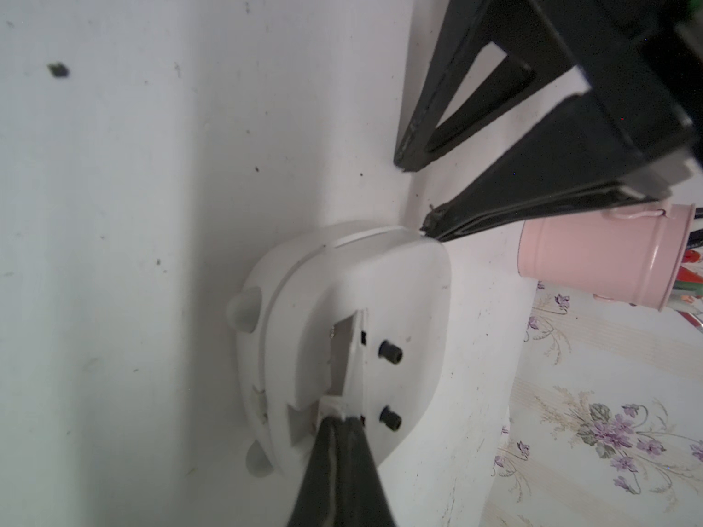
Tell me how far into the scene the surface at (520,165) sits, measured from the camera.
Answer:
Approximately 4.1 in.
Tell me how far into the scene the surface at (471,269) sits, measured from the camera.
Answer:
Approximately 10.4 in.
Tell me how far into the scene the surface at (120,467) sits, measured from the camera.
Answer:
Approximately 3.7 in.
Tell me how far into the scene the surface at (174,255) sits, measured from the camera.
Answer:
Approximately 3.6 in.
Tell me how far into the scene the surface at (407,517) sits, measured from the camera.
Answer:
Approximately 11.3 in.
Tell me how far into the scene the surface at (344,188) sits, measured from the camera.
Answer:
Approximately 5.3 in.
